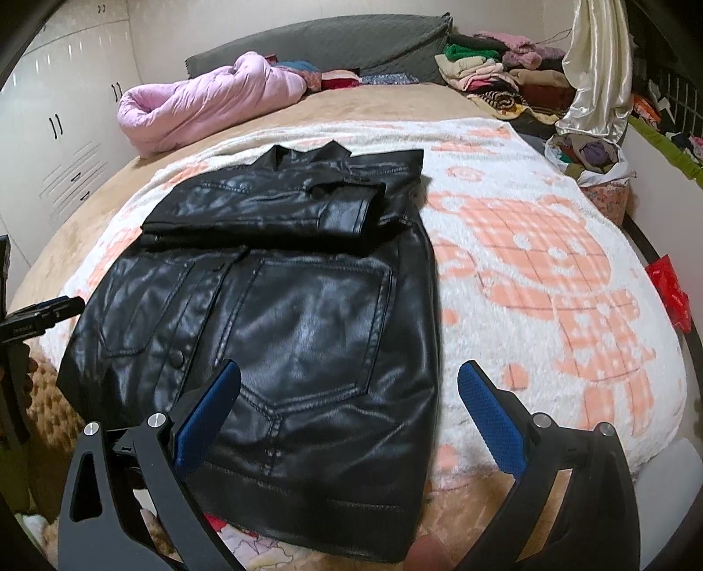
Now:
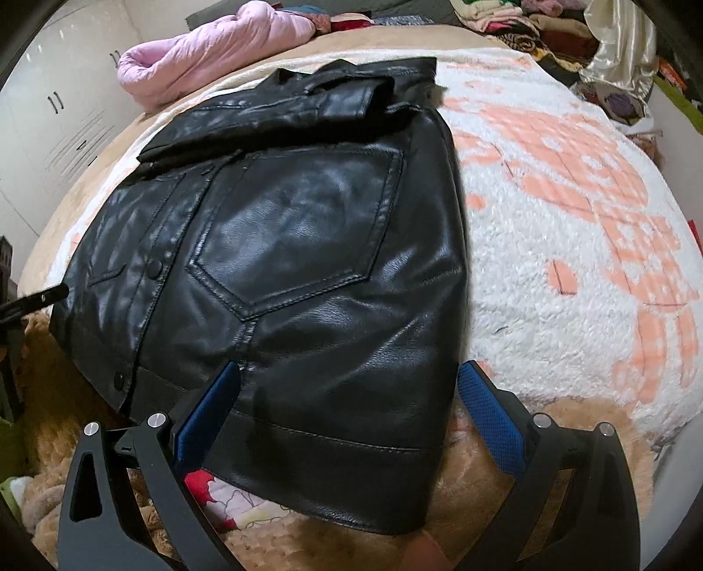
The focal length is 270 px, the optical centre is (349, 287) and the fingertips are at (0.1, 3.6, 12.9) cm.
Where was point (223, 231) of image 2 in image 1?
[242, 338]
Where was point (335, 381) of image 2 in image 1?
[346, 465]
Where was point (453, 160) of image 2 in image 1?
[434, 279]
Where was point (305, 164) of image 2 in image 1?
[309, 279]
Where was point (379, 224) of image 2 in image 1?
[373, 343]
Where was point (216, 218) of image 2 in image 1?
[234, 324]
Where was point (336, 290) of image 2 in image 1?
[343, 401]
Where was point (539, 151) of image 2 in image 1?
[509, 254]
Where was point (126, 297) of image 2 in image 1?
[149, 380]
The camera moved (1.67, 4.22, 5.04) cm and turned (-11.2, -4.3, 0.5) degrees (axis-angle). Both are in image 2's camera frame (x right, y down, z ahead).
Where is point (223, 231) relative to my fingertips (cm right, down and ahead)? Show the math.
Match in image 1: (242, 338)
Lens distortion: too large to triangulate
Estimated depth ~ 18.6 cm
Right of the camera ~ -9.5 cm
Down from the camera ~ -4.2 cm
Offset = (right, down, depth) - fingertips = (-9.5, -4.2, 18.6) - (0.1, 3.6, 12.9) = (-9.6, -7.8, 5.7) cm
Is that point where the fingertips would close? no
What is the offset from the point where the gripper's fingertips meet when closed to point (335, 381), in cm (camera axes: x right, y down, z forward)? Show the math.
Match in image 1: (346, 465)
Lens distortion: significant, but it mostly cancels in the depth
Corrected for the turn = (346, 465) rotated by (11.2, 4.3, -0.5) degrees = (367, 397)
Parallax in x = 367 - 335 = 32 px
Pixels from centre = 367 - 349 = 18 px
Depth = (focal length * move right - pixels from centre * move ahead) / parallax = (270 * 1.67 - 18 * 5.04) / 32 = (450.9 - 90.72) / 32 = 360.18 / 32 = 11.3 cm
Right of the camera ~ -0.6 cm
Down from the camera ~ 4.1 cm
Offset = (right, down, depth) - fingertips = (-0.6, 4.1, 11.3) - (0.1, 3.6, 12.9) = (-0.7, 0.5, -1.6) cm
Is that point where the fingertips would close? yes
